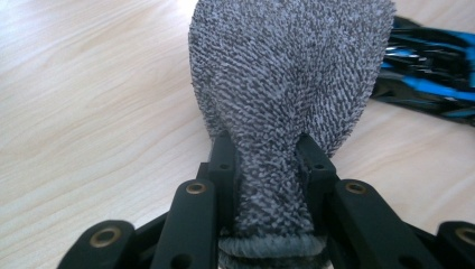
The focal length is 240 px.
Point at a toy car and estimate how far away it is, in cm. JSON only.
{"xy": [426, 77], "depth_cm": 16.8}
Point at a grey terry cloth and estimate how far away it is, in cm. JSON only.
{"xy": [286, 54], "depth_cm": 9.0}
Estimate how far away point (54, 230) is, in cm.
16.4
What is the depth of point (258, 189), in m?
0.076
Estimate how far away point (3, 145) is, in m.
0.189
